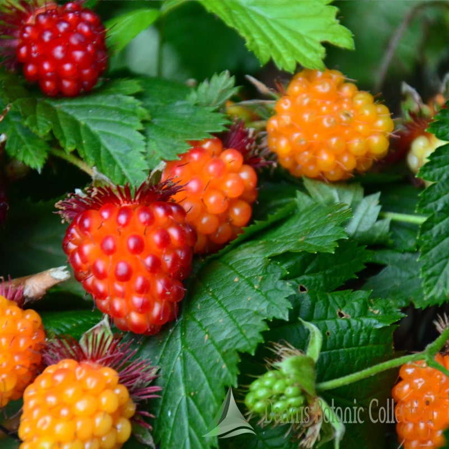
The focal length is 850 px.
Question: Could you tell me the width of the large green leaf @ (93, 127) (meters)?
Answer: 0.013

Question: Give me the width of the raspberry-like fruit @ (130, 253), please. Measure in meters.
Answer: 0.018

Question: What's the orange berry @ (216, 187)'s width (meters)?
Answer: 0.018

